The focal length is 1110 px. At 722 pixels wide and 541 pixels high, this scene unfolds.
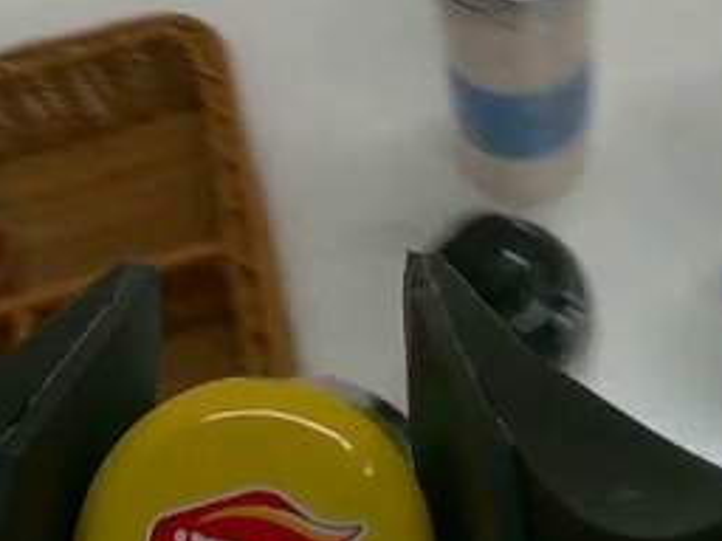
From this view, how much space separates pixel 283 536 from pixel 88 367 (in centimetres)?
2.5

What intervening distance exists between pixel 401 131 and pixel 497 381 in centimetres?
43.0

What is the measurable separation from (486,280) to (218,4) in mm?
298

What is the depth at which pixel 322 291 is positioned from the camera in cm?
49.6

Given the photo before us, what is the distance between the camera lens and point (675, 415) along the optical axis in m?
0.450

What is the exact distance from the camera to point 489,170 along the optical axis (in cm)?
47.8

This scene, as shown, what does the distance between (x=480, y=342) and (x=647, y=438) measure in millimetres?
25

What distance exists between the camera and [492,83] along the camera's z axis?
41.2 cm

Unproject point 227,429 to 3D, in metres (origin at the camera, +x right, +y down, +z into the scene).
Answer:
(-0.011, 0.013, 0.096)

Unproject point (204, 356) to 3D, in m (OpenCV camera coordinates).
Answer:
(-0.067, 0.036, 0.480)

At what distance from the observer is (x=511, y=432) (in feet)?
0.288

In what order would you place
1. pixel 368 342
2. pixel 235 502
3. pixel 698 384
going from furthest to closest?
pixel 368 342, pixel 698 384, pixel 235 502

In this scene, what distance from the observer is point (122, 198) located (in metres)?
0.520

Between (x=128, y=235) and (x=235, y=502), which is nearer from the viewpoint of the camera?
(x=235, y=502)

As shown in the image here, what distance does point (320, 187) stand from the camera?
518 millimetres

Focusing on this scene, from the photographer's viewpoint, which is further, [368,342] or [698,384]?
[368,342]

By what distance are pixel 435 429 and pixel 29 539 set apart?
0.039 metres

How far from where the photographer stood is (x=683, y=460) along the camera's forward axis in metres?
0.083

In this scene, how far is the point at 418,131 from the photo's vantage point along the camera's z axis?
0.521 metres

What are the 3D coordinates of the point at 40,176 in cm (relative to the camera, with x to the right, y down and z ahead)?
(-15.6, -4.6, 53.3)

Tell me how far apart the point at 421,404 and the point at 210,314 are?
37.0 centimetres

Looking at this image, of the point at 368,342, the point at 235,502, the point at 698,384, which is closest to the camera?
the point at 235,502

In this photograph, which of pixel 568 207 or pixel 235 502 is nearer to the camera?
pixel 235 502
